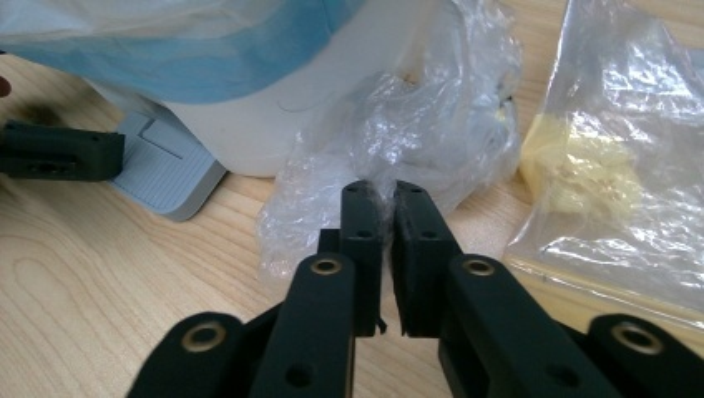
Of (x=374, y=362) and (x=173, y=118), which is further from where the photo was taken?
(x=173, y=118)

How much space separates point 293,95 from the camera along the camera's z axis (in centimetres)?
12.1

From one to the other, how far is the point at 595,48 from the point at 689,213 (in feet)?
0.25

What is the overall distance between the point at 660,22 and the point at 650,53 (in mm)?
18

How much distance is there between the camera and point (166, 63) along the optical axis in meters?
0.10

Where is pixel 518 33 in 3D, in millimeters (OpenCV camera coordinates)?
(91, -89, 194)

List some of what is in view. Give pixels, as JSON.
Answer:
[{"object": "crumpled clear plastic wrapper", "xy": [399, 131]}]

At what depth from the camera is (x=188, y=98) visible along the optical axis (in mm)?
116

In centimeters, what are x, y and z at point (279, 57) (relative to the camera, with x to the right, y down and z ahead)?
(-2.1, -4.1, 10.4)

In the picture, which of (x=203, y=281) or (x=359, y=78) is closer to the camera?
(x=359, y=78)

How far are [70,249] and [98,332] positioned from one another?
4.8 centimetres

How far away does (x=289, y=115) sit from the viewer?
0.425 ft

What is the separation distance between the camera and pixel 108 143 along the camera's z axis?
15.5 cm

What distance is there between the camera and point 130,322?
0.15 m

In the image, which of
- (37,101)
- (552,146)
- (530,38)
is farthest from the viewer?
(37,101)

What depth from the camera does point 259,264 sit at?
0.463 ft

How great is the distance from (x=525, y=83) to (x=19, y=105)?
301 millimetres

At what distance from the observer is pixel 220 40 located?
9.1 centimetres
